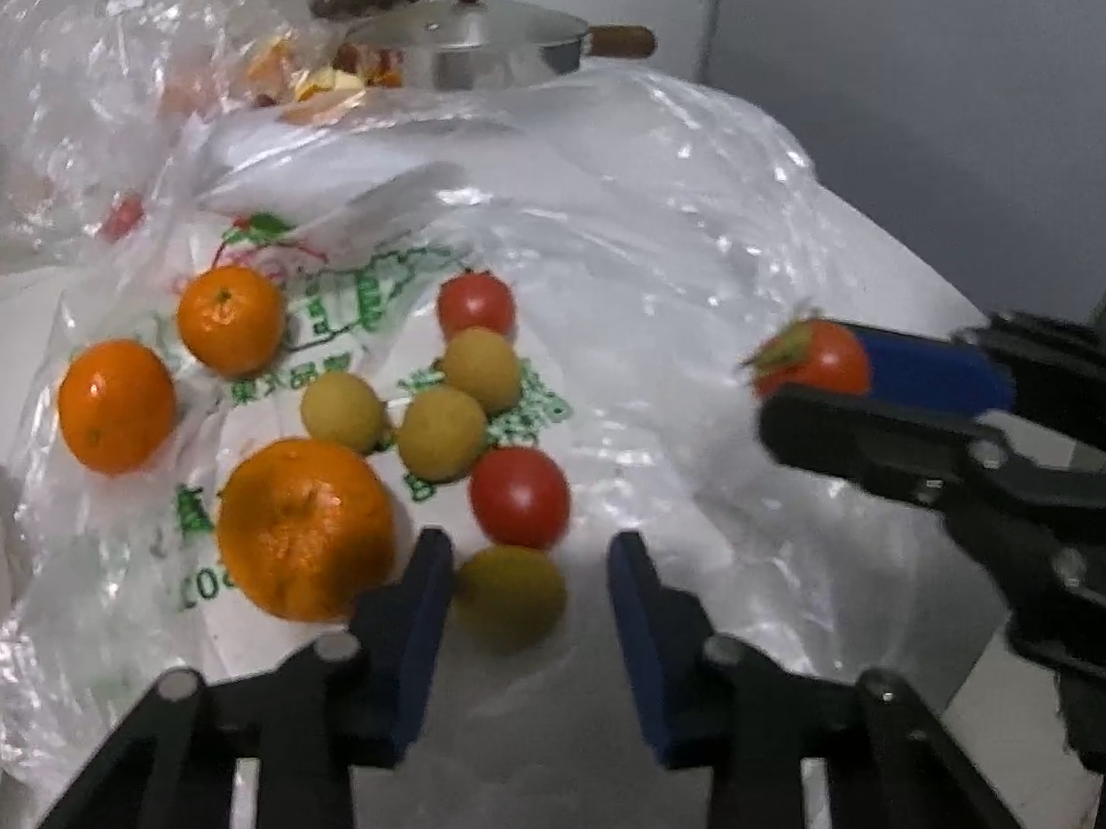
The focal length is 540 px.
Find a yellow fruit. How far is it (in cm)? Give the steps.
Location: (510, 593)
Endpoints: (476, 553), (543, 637)
Size in the image = √((543 − 476)² + (637 − 553)²) = 107 px
Physical size ≈ 2.5 cm
Distance from the camera = focal length × physical size ÷ size in the image = 540 × 2.5 ÷ 107 = 12.6 cm
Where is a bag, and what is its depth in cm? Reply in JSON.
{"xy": [618, 264], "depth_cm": 20.4}
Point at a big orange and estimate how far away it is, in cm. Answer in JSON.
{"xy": [306, 528], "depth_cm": 10.8}
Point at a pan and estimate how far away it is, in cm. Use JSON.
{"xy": [486, 46], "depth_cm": 27.3}
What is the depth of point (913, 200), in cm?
37.4
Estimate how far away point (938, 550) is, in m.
0.146
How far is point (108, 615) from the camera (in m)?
0.120
